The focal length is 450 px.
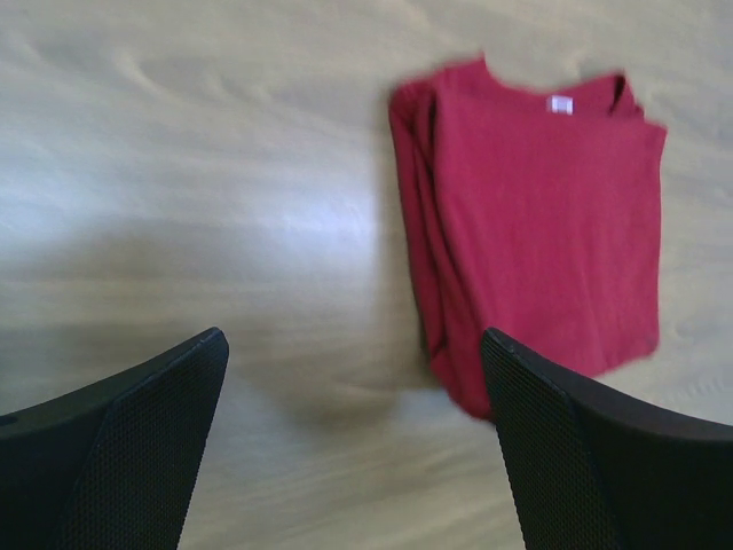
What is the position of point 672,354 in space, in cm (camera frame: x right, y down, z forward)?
(30.2, 7.4, 44.2)

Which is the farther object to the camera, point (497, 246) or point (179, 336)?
point (497, 246)

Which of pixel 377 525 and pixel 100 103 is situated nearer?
pixel 100 103

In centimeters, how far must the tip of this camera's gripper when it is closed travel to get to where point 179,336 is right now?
9.7

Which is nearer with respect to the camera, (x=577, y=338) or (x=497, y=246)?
(x=497, y=246)

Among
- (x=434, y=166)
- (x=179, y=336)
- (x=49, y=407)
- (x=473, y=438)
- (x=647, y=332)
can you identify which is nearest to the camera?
(x=49, y=407)

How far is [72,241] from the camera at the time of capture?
18.0 centimetres

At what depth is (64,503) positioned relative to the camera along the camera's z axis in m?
0.071

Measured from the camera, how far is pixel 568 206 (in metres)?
0.323

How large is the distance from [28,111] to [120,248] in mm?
60

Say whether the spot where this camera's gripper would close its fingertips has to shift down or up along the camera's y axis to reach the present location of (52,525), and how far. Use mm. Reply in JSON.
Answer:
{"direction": "down", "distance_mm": 20}

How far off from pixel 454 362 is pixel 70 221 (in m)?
0.194

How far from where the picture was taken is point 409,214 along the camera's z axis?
0.258 meters

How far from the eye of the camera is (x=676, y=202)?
0.426 meters

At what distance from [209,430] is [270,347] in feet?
0.310

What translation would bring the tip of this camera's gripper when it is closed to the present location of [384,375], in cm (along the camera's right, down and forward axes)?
(1.5, 3.7, 11.5)

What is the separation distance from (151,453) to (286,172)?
156 millimetres

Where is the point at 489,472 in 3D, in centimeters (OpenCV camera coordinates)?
(8.5, 13.6, 31.6)

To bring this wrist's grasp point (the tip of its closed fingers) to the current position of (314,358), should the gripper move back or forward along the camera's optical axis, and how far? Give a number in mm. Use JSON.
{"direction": "forward", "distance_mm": 90}

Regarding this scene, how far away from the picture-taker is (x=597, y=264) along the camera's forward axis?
13.31 inches

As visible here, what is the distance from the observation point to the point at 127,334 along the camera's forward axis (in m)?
0.193

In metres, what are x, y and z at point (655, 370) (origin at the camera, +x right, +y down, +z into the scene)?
(0.274, 0.086, 0.426)

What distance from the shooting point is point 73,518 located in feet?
0.242

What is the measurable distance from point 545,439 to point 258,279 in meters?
0.160

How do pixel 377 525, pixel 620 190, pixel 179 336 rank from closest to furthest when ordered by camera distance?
1. pixel 179 336
2. pixel 377 525
3. pixel 620 190

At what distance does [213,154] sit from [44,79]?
0.220 feet

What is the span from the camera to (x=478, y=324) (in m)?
0.246
